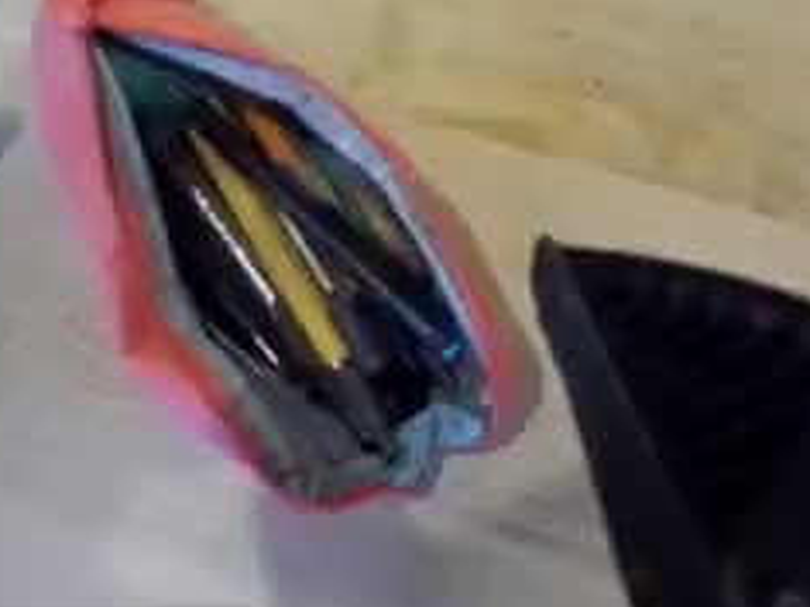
Input: Would you mind estimating how wide the bag is? I need it in centimetres. Just the number.
Output: 10.7
Input: What is the true length of the bag, not its size in pixels? I need it in centimetres. Just the number.
Output: 20.4
